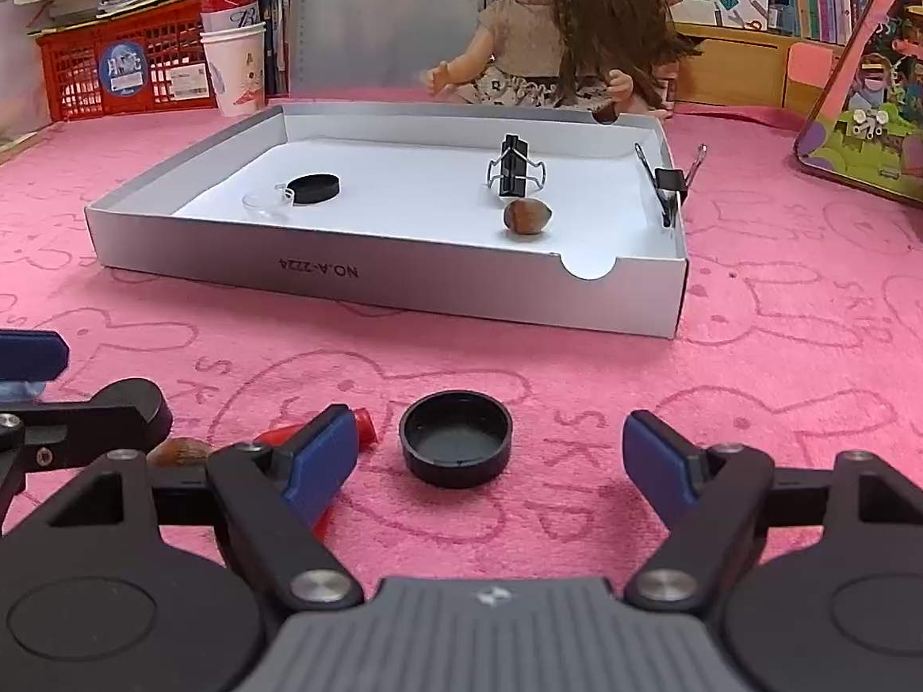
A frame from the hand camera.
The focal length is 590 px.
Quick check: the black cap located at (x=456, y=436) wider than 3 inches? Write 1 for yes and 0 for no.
0

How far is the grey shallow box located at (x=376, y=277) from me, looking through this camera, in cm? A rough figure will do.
24 centimetres

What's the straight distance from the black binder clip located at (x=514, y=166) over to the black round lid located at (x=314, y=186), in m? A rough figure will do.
0.12 metres

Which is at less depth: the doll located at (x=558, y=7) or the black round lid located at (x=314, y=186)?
The black round lid

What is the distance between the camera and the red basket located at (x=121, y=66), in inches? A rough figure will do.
26 inches

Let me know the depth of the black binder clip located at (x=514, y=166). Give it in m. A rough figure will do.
0.34 metres

